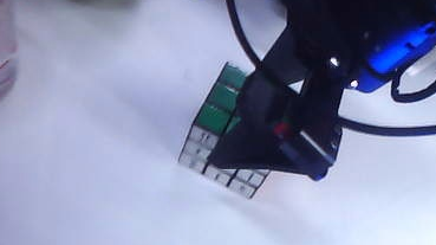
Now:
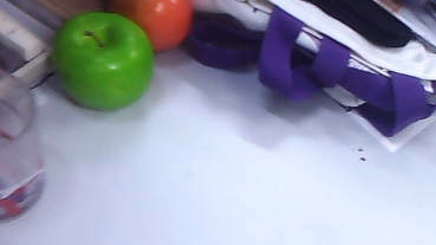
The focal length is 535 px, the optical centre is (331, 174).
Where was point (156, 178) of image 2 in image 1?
[149, 79]
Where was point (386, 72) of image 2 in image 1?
out of view
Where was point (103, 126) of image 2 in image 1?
[86, 11]
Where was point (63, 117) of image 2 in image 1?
out of view
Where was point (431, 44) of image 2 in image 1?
out of view
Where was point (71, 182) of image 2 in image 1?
[48, 75]
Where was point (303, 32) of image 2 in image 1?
out of view
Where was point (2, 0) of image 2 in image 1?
out of view
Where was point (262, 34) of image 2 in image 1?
out of view
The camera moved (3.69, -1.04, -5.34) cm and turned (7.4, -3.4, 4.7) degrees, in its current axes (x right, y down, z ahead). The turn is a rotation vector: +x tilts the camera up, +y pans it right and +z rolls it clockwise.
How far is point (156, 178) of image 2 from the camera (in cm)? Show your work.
In image 1: (149, 79)
Lens distortion: small
Corrected for the turn = (149, 79) rotated by (-7.4, 3.4, -4.7) degrees = (182, 163)
Disparity in x = 182 - 156 = 26 px
Pixels from centre = 182 - 331 = -149 px
Depth = (focal length × move right - pixels from centre × move ahead) / disparity = (535 × 3.69 - (-149) × (-5.34)) / 26 = (1974.15 - 795.66) / 26 = 1178.49 / 26 = 45.3 cm
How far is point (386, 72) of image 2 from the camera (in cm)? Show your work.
In image 1: out of view, so can't triangulate
Depth ≈ 55.2 cm
